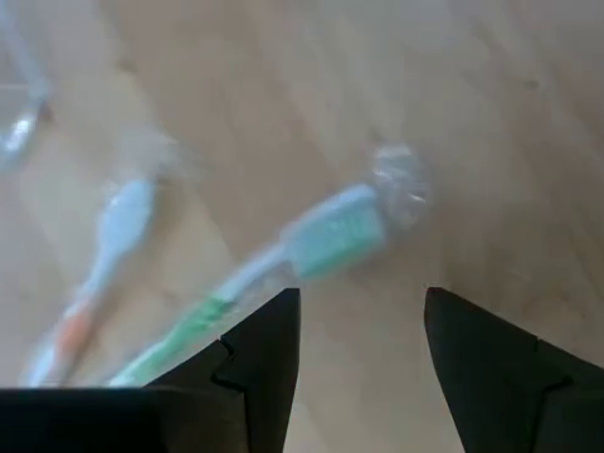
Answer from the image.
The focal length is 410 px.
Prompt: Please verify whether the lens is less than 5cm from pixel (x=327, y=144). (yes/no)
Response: no

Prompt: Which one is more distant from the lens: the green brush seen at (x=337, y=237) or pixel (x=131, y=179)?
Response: In terms of distance to the camera, between the green brush seen at (x=337, y=237) and pixel (x=131, y=179) the larger belongs to pixel (x=131, y=179).

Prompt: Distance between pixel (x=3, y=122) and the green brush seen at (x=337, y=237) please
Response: The actual distance between pixel (x=3, y=122) and the green brush seen at (x=337, y=237) is close to 16.6cm.

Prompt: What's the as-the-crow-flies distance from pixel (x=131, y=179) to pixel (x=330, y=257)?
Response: The 3D distance between pixel (x=131, y=179) and pixel (x=330, y=257) comes to 8.4cm.

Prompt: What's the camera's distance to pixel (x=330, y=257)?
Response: Pixel (x=330, y=257) sits 12.3cm from the camera.

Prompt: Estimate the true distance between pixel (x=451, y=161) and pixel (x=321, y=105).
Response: The Euclidean distance from pixel (x=451, y=161) to pixel (x=321, y=105) measures 3.9cm.

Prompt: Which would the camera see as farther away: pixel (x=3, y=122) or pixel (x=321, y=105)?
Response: Of pixel (x=3, y=122) and pixel (x=321, y=105), the one farther from the camera is pixel (x=3, y=122).

